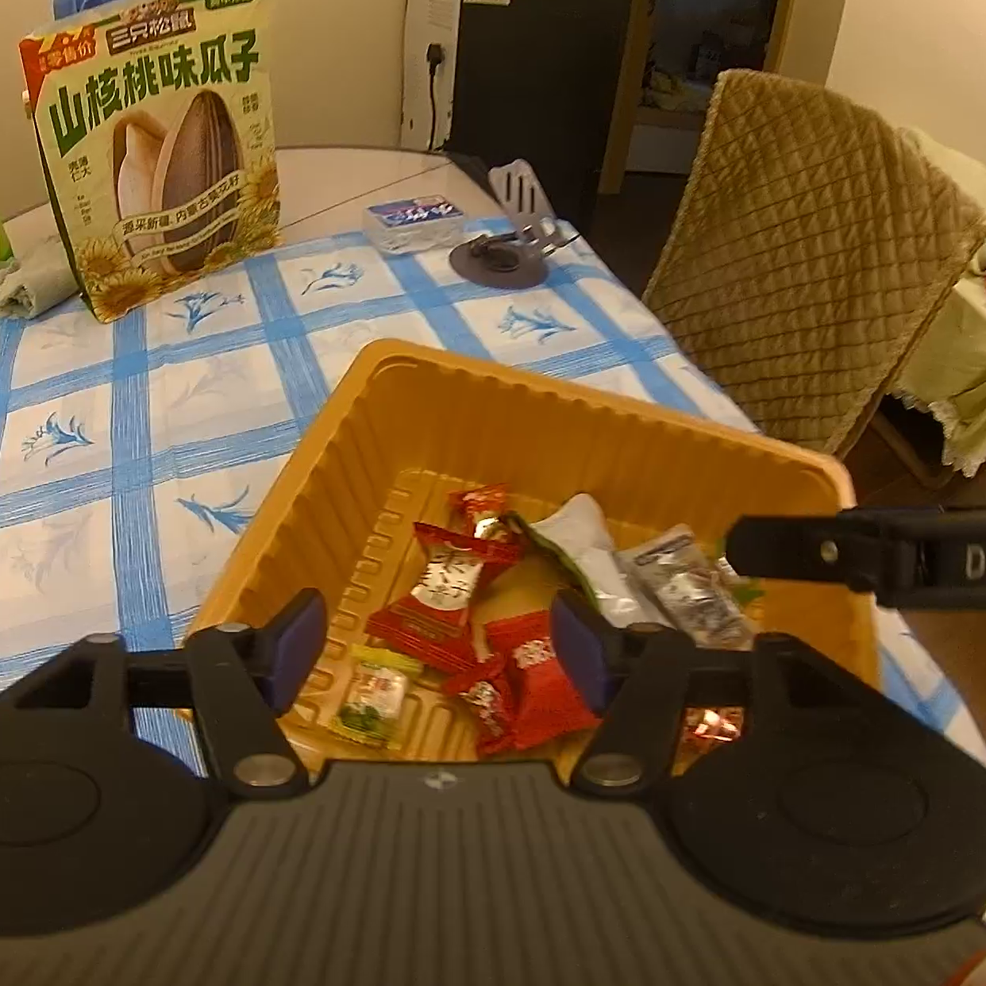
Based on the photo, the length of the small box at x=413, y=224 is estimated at nine centimetres.
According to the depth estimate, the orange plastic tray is thirty-two centimetres from the camera.
